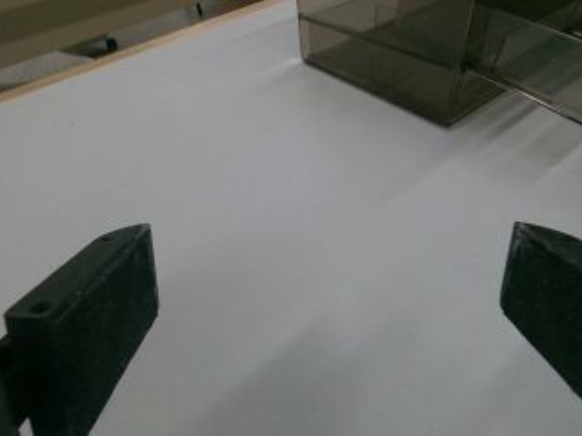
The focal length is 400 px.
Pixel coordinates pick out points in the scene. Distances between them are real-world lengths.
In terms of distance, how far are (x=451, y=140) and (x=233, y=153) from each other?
12.4 centimetres

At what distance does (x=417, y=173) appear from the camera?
0.673ft

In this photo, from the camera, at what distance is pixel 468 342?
14.0 centimetres

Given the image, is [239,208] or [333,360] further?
[239,208]

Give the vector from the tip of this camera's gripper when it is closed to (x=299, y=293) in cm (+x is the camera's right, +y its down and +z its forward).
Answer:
(-0.5, 2.3, 4.7)

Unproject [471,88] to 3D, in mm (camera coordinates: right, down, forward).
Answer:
(102, -73, 222)

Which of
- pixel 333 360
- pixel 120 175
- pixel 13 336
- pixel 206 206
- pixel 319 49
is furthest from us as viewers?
pixel 319 49

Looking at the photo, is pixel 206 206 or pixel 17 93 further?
pixel 17 93

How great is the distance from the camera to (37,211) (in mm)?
210

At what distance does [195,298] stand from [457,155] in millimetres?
153

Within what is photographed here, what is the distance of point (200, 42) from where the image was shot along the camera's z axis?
353mm

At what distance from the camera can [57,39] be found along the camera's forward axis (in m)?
1.15

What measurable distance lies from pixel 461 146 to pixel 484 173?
0.081ft

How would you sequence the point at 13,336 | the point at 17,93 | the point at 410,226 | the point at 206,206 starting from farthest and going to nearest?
the point at 17,93
the point at 206,206
the point at 410,226
the point at 13,336

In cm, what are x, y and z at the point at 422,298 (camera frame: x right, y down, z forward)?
(5.1, 3.1, 15.4)

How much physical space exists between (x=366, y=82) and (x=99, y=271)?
23.1cm

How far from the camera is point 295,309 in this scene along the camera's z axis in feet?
0.51

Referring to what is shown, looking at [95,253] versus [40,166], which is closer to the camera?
[95,253]

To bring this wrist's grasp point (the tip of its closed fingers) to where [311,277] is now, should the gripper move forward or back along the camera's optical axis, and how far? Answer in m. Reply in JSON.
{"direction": "forward", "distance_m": 0.052}

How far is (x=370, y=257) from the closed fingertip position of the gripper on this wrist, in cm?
6.3

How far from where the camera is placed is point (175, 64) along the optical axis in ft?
1.07

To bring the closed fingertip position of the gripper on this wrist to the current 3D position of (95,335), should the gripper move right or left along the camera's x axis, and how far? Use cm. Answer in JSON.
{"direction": "left", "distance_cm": 4.3}

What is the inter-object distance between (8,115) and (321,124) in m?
0.24

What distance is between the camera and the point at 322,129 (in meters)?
0.24

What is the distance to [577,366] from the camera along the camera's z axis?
2.99 inches

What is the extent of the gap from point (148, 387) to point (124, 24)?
1.38 m

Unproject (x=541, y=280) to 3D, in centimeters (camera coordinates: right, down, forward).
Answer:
(5.3, 1.3, 8.4)
